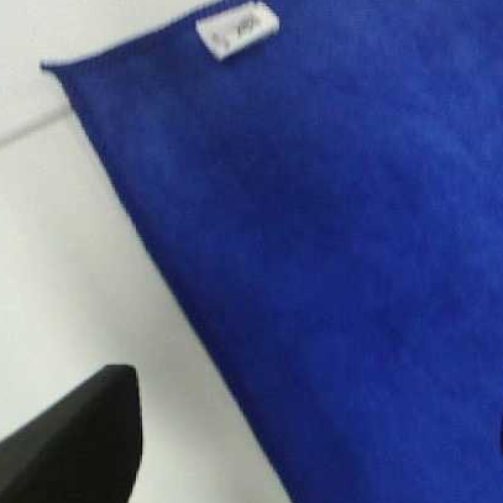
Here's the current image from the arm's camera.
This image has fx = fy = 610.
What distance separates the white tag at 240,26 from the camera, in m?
0.247 metres
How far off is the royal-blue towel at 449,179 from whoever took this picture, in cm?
24.5 centimetres
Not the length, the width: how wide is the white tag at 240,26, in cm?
1.6 centimetres
